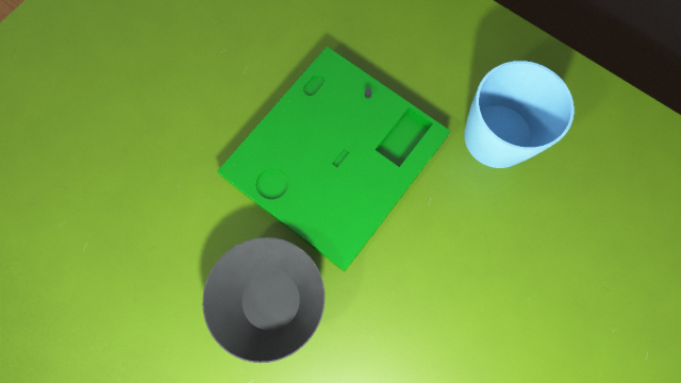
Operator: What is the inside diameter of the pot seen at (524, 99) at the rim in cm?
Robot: roughly 9.6 cm
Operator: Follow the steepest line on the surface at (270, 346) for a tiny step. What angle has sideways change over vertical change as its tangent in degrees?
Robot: roughly 30 degrees
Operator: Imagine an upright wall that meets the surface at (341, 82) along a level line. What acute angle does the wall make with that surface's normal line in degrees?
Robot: roughly 0 degrees
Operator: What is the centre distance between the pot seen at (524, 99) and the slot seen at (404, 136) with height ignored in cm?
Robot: roughly 11.8 cm
